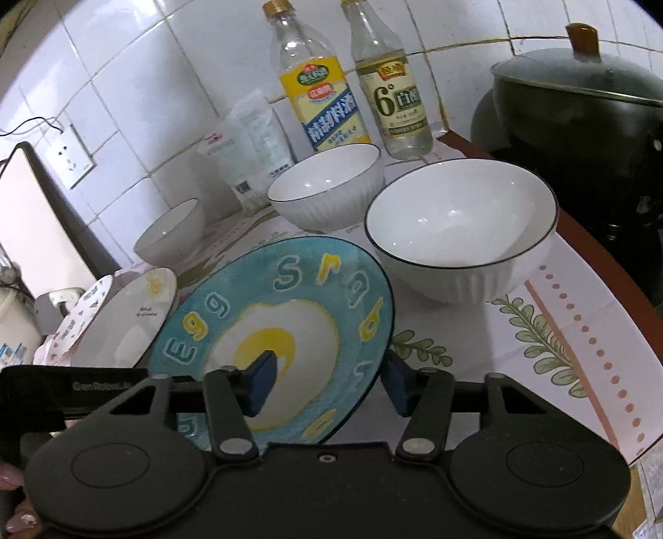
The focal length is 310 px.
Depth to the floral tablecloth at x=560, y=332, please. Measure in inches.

5.7 in

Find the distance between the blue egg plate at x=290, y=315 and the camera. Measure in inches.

9.4 in

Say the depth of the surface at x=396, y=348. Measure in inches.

7.3 in

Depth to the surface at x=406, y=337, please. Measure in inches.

7.5 in

